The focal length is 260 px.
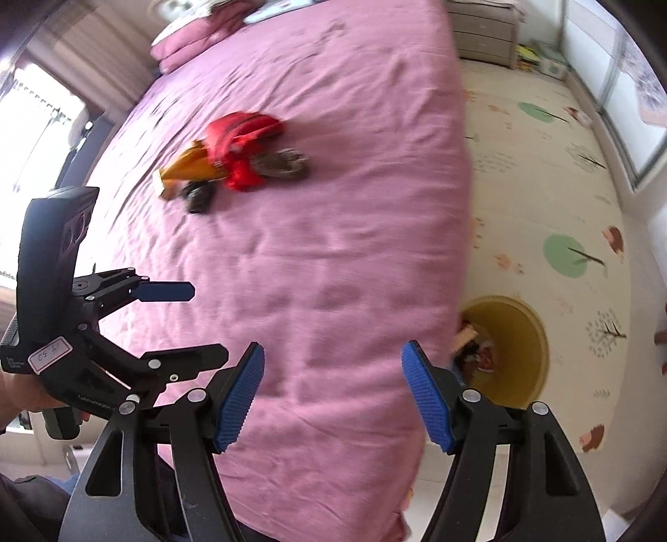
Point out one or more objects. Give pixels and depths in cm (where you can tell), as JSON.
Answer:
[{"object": "yellow bin", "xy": [521, 357], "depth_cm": 46.6}, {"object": "pink bed", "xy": [334, 229], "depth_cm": 29.4}, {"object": "patterned play mat", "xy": [563, 187]}, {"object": "red wrapper", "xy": [242, 132], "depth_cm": 30.9}, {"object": "orange wrapper", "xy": [187, 165], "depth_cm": 35.5}, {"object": "dresser", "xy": [484, 33]}]

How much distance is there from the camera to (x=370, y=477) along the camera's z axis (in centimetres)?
20.5

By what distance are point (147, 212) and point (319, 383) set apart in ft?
1.760

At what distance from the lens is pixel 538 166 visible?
0.683 metres

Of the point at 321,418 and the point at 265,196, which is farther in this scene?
the point at 265,196

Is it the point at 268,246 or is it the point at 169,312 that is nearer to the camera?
the point at 268,246

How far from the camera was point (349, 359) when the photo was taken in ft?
0.823

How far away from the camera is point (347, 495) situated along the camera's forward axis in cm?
20.1

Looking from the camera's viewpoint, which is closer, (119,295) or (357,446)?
(119,295)

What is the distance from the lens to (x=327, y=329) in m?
0.265

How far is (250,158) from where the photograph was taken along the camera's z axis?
0.327 meters

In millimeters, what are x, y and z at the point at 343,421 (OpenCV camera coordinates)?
(12, 141, 229)

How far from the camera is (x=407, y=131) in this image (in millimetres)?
304

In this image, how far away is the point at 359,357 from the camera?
24.9 cm

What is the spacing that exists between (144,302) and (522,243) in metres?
1.021

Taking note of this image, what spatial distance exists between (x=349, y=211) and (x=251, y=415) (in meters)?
0.266

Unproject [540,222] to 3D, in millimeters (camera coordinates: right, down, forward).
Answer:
(720, -197, 649)

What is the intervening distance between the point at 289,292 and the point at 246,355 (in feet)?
0.614
